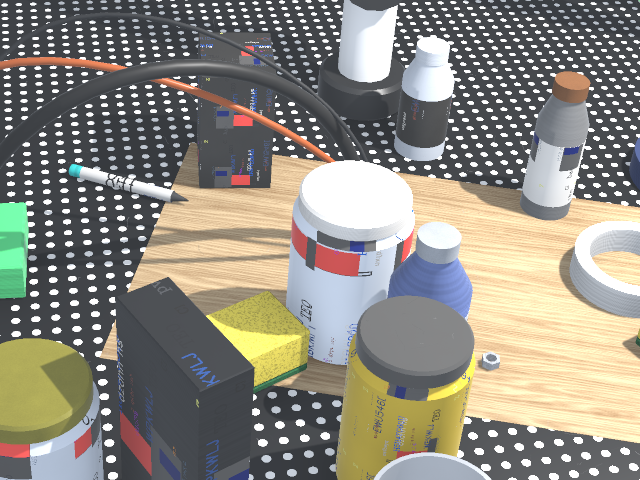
Looking at this photo, what's the depth of the jar at pixel 345,249? Use metres. Just the number. 0.885
Distance of the nut at pixel 488,360 relative to the jar at pixel 345,249? Use metres. Just the number. 0.169
Between the surface at 11,27 and the bottle at pixel 425,102, what's the distance? Use metres. Just the number. 0.470
Okay, the bottle at pixel 425,102 versus the nut at pixel 488,360: which one's closer to the camera? nut
Depth estimate for the surface at 451,25, please. Use metres. Just the number. 1.403
is the camera less than 2 meters away from the surface at 355,407
Return a boolean. true
From the surface at 451,25, how far is the surface at 229,168? Use metres. Just the number. 0.406
